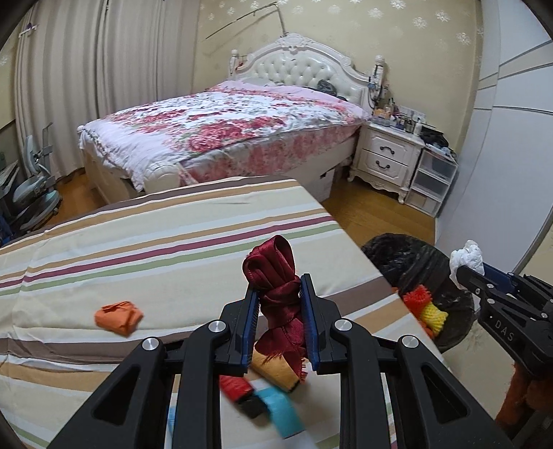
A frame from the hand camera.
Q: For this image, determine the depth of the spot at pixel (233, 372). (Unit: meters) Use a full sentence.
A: Relative to the camera, the spot at pixel (233, 372) sits at a depth of 0.062 meters.
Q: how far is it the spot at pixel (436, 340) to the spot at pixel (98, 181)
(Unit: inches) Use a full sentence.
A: The spot at pixel (436, 340) and the spot at pixel (98, 181) sit about 80.9 inches from each other.
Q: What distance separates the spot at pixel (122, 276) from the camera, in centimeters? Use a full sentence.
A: The z-distance from the camera to the spot at pixel (122, 276) is 22.1 centimeters.
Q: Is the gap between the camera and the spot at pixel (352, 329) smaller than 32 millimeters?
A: no
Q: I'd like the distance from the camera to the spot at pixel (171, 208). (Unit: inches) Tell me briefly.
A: The spot at pixel (171, 208) sits 13.0 inches from the camera.
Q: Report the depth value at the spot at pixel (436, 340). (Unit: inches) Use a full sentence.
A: Seen from the camera, the spot at pixel (436, 340) lies at a depth of 12.0 inches.
